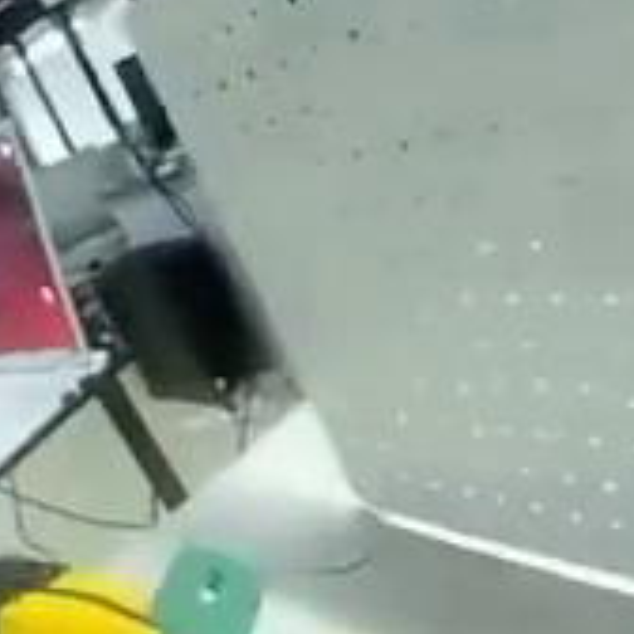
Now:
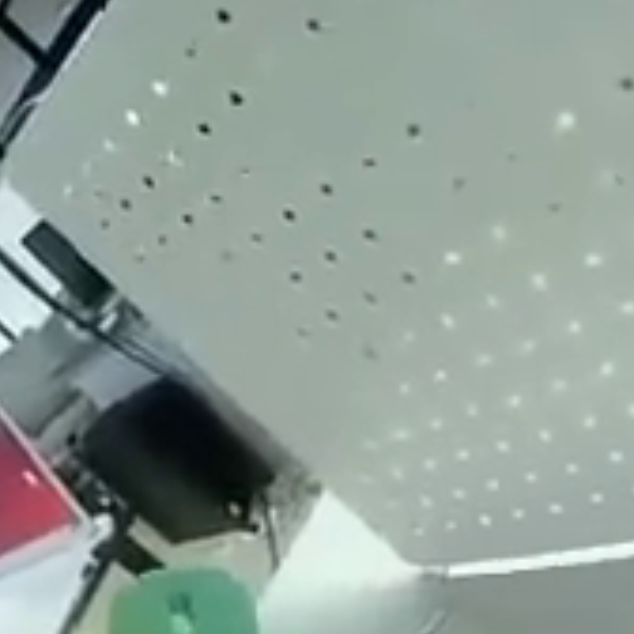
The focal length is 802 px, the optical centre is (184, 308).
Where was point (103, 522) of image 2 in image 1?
[98, 357]
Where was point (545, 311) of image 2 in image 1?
[554, 328]
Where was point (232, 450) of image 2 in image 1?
[236, 328]
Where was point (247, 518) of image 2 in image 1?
[228, 396]
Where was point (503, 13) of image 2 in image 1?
[614, 61]
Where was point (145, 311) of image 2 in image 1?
[202, 176]
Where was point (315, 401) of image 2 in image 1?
[327, 322]
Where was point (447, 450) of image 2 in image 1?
[426, 412]
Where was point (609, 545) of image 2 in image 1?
[534, 555]
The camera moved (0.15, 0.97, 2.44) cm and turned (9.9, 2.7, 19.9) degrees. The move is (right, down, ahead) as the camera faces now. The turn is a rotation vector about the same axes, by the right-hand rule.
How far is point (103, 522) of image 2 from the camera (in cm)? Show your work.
Match in image 1: (98, 357)
Lens distortion: small
Corrected for the turn = (98, 357) rotated by (-9.9, -2.7, -19.9) degrees = (104, 531)
Parallax in y = 531 − 522 = 9 px, too small to triangulate
Depth ≈ 72.4 cm
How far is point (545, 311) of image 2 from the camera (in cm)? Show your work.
Match in image 1: (554, 328)
Lens distortion: too large to triangulate
Depth ≈ 29.9 cm
